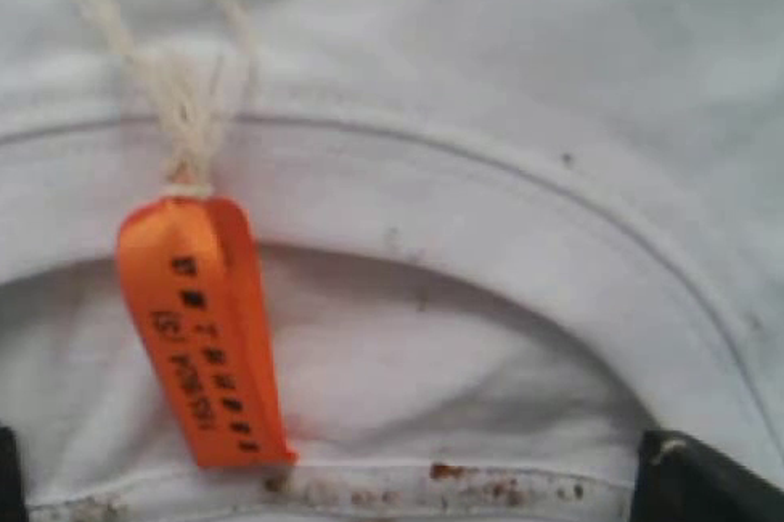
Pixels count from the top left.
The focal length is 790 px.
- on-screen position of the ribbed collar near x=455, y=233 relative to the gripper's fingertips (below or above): above
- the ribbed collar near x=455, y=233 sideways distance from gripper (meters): right: 0.02
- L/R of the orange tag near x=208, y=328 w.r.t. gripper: left
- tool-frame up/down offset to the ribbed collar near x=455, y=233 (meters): up: 0.04
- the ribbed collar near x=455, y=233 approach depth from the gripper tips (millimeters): 13
